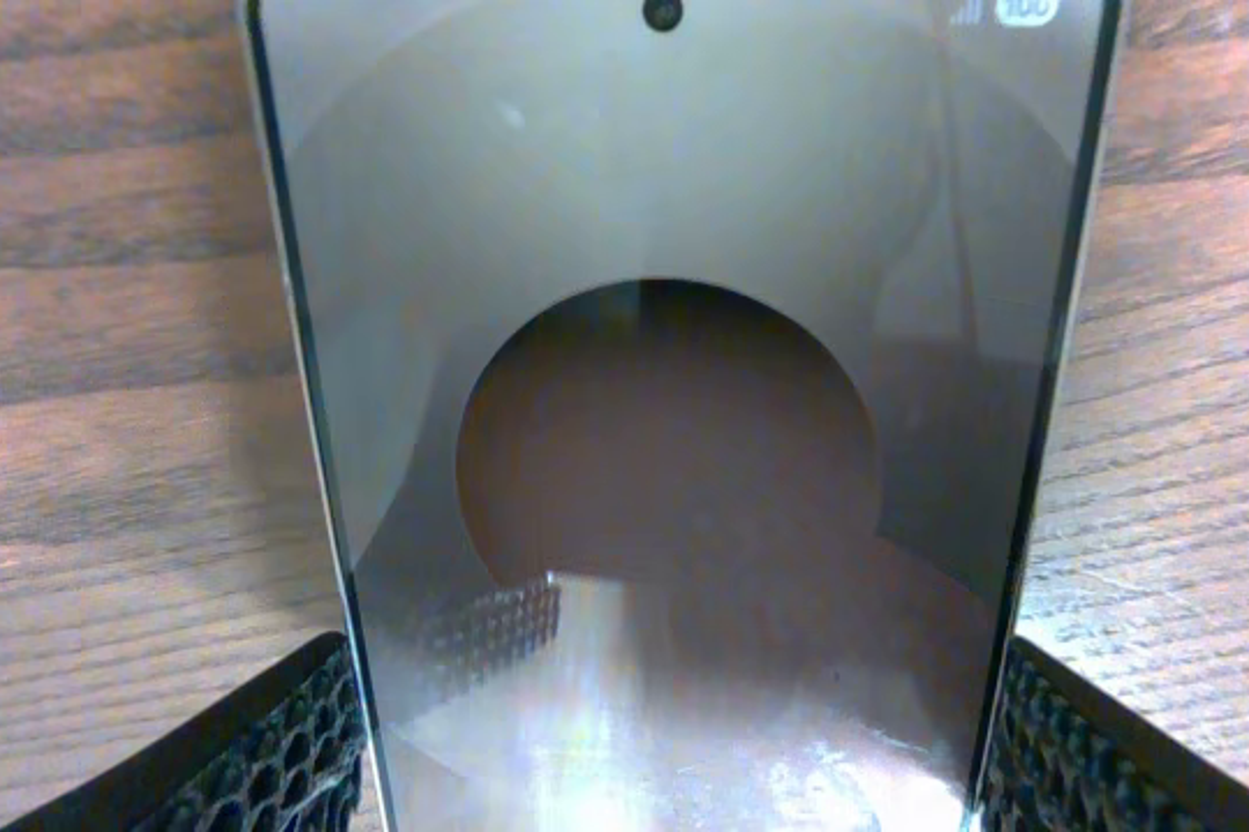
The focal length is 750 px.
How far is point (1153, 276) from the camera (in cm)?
9.1
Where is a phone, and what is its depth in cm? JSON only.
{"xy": [681, 227], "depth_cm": 8.3}
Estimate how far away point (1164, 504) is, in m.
0.100
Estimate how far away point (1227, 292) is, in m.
0.091
